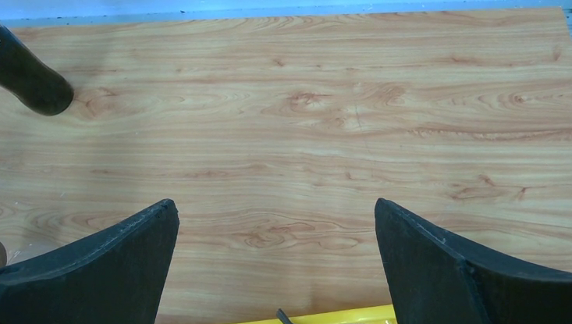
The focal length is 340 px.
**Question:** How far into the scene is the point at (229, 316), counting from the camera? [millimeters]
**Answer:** 363 mm, roughly.

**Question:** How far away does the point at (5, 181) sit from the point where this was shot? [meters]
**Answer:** Estimated at 0.448 m.

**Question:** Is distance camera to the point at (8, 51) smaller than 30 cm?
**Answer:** No.

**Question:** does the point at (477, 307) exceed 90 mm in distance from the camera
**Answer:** No.

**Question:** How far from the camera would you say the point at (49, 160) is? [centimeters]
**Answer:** Somewhere near 45.5 cm.

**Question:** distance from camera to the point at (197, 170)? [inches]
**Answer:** 17.0 in, roughly.

